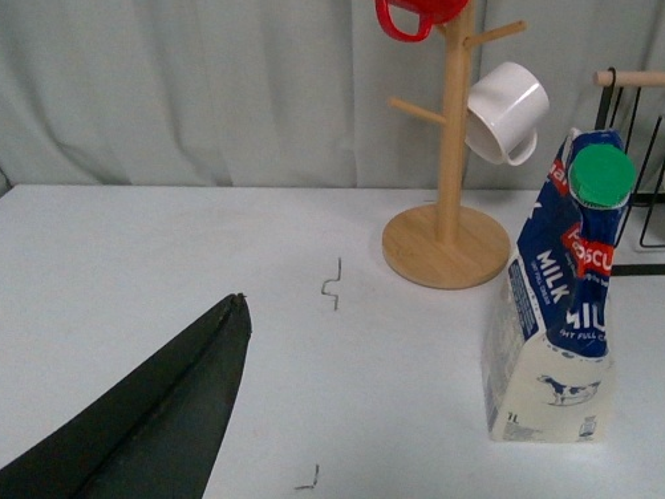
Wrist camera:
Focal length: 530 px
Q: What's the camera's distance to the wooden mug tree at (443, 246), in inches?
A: 20.2 inches
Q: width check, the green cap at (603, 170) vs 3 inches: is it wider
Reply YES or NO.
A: NO
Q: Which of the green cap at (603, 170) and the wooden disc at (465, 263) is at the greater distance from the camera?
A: the wooden disc
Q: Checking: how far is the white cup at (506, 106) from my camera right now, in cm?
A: 45.5 centimetres
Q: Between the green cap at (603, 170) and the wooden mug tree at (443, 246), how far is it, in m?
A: 0.270 metres
